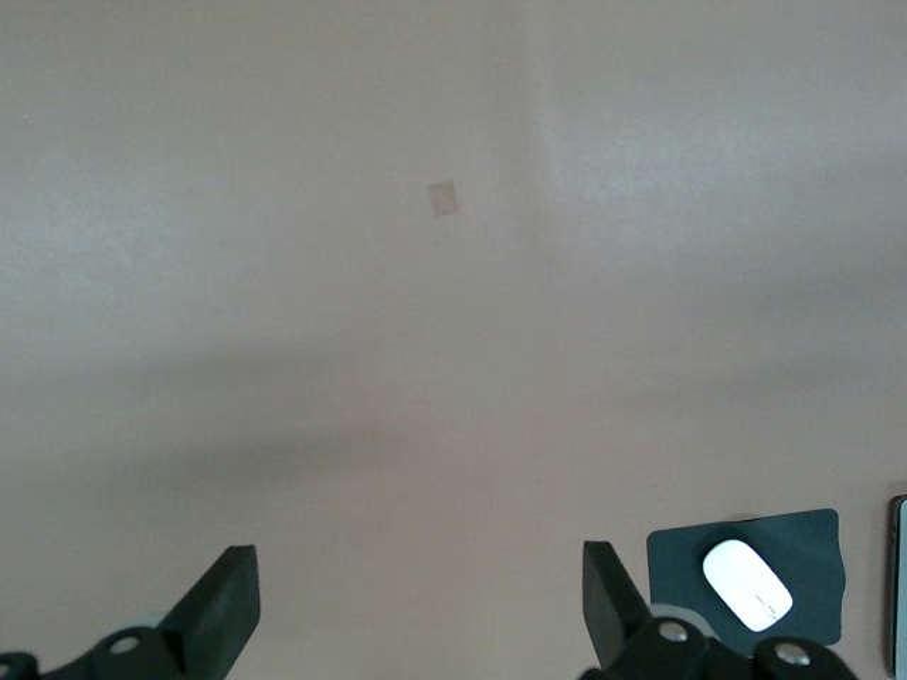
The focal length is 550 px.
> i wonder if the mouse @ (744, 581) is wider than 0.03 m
Yep.
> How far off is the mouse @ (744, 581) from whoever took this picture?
55.9 cm.
